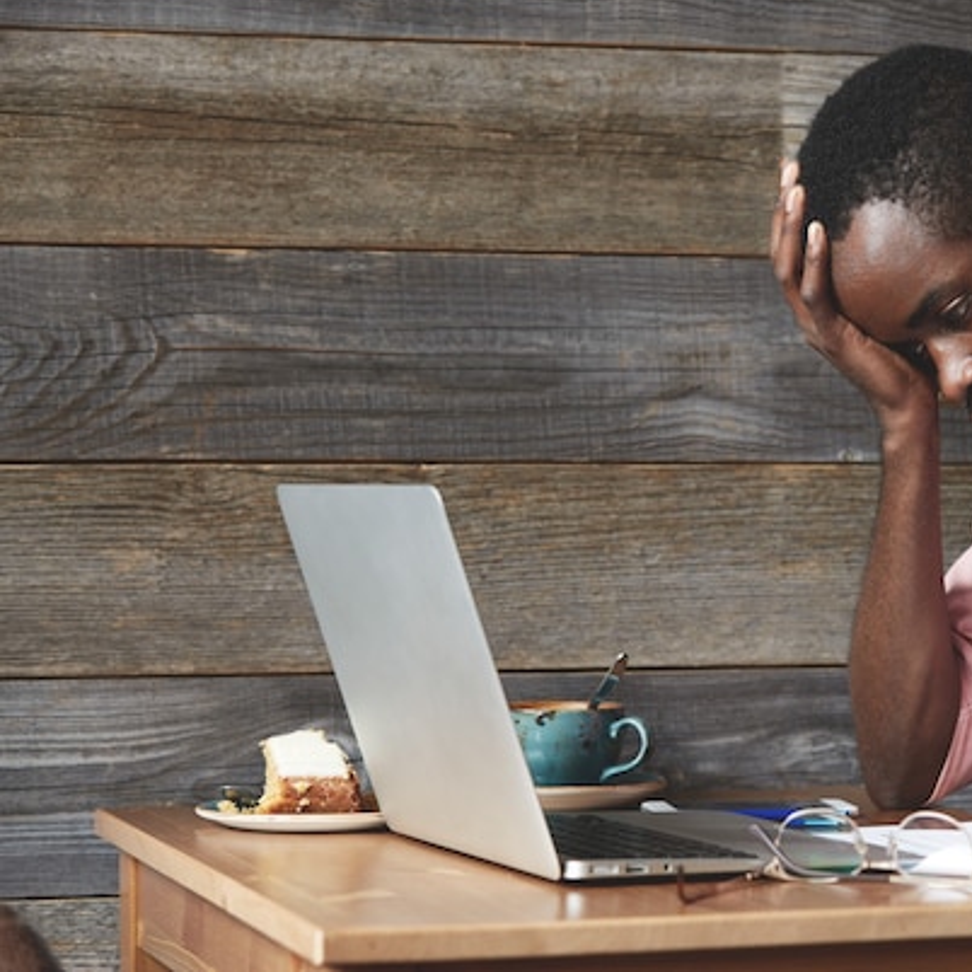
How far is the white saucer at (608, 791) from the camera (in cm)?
285.0
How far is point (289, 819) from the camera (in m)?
2.723
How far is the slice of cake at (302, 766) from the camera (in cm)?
278.7
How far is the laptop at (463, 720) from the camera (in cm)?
251.7
